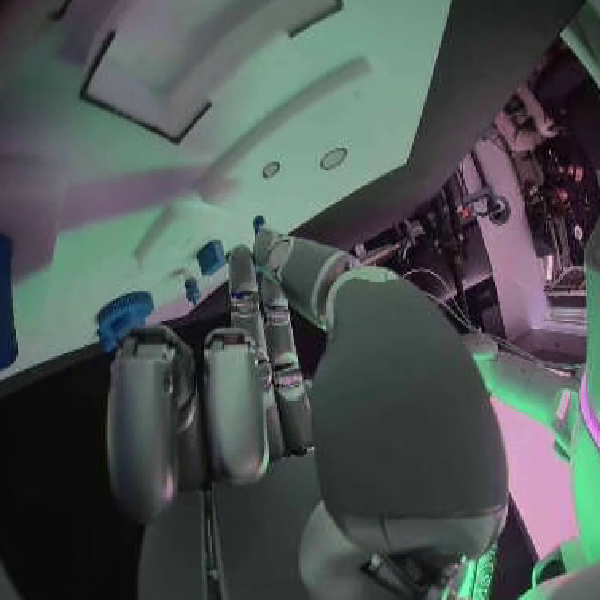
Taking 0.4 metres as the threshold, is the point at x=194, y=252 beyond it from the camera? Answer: No
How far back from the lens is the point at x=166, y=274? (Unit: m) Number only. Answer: 0.185
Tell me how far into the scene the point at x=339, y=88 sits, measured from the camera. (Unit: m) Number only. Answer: 0.094
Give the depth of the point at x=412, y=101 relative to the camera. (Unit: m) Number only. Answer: 0.121
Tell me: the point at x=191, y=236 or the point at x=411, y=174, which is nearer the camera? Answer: point at x=191, y=236
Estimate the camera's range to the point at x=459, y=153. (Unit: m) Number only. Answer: 0.248
